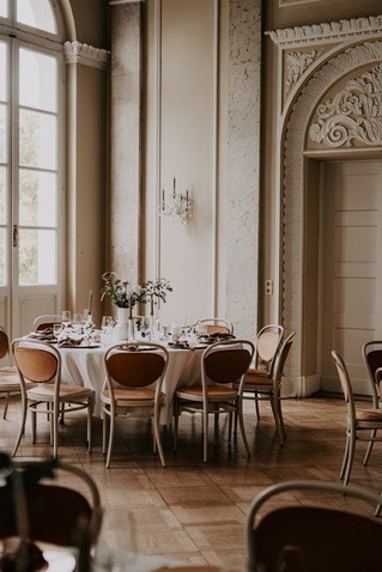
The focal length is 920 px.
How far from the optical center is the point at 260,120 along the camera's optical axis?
30.4 ft

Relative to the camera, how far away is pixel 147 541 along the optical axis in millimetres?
4493

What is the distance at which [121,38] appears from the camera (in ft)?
33.4

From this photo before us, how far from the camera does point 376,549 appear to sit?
2.06 m

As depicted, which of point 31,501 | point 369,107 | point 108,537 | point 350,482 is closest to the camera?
point 108,537

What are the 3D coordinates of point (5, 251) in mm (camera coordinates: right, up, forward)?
(-1842, 338, 9141)

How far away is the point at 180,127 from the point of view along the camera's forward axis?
983 cm

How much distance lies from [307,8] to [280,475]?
501 cm

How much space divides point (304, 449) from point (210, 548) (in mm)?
2505

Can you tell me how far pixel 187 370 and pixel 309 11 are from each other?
4.16 metres

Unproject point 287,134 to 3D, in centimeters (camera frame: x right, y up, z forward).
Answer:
(96, 149, 922)

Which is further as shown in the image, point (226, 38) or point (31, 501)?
point (226, 38)

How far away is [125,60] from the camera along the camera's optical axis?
33.3 ft

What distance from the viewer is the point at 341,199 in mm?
9374

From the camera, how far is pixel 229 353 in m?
6.27

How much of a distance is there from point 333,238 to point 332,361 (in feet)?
4.11

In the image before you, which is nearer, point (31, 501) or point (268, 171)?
point (31, 501)

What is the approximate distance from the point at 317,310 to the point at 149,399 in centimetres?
361

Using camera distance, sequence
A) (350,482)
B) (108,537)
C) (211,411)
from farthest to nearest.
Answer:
(211,411) > (350,482) > (108,537)

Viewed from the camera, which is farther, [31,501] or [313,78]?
[313,78]

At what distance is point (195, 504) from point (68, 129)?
18.8ft

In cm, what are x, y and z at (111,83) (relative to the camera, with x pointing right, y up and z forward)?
(-87, 223, 1026)

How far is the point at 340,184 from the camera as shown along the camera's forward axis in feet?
30.8
